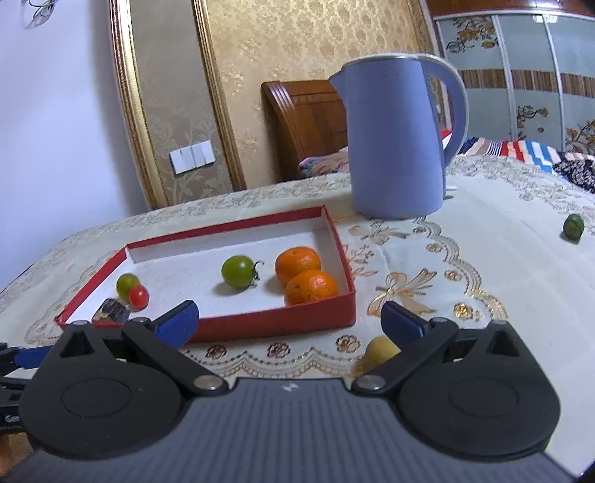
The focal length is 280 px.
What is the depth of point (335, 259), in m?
0.300
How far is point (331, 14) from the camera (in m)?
1.348
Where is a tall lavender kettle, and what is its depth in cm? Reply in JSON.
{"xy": [399, 160], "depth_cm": 34.5}
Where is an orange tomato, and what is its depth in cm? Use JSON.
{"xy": [294, 260], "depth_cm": 26.2}
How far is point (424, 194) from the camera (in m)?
0.357
